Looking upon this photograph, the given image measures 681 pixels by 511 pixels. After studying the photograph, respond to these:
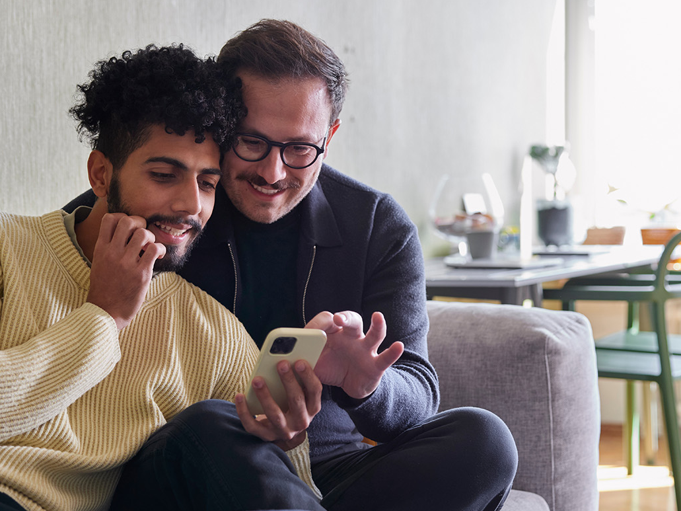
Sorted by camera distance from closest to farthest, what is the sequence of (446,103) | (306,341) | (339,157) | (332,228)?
(306,341), (332,228), (339,157), (446,103)

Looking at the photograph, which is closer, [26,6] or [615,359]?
[26,6]

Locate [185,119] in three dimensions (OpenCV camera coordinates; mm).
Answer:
(-218, -192, 1192)

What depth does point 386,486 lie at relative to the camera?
1.16 m

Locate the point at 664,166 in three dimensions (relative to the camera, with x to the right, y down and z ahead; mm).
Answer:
(1573, -430, 4113)

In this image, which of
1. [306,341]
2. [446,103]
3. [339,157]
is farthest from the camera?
[446,103]

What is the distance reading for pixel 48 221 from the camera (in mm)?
1261

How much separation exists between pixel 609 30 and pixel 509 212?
1276mm

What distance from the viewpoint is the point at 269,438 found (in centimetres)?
106

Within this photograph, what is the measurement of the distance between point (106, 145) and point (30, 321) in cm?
29

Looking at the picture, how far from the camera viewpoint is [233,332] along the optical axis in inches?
50.3

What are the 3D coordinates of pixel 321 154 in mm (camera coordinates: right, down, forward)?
(-31, -162, 1353)

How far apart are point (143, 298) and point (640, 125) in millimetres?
3517

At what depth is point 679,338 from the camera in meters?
2.89

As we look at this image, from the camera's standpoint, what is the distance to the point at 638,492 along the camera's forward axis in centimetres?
291

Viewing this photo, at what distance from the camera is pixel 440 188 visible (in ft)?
9.04

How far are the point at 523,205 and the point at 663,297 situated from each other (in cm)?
51

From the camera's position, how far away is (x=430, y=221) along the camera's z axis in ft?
9.44

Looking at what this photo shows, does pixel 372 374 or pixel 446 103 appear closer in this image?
pixel 372 374

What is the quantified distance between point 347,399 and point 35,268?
0.47m

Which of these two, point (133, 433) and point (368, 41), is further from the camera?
point (368, 41)

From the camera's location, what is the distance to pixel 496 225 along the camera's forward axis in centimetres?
262

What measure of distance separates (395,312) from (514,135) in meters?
2.36
